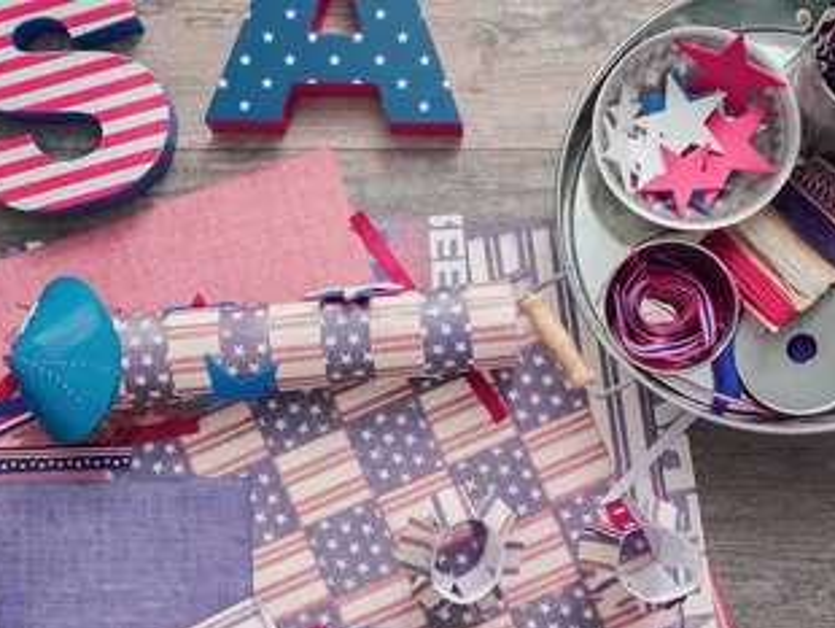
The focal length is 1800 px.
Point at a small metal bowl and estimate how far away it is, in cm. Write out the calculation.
Pixel: (653, 79)
Edges: (615, 66), (779, 190)
Size in pixels = √((779 - 615)² + (190 - 66)²) = 206 px
Physical size ≈ 12.6 cm
Distance from the camera = focal length · physical size / size in pixels = 1800 · 12.6 / 206 = 110.1 cm
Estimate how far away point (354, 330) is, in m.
1.119
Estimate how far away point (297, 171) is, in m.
1.166
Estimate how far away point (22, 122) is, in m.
1.163
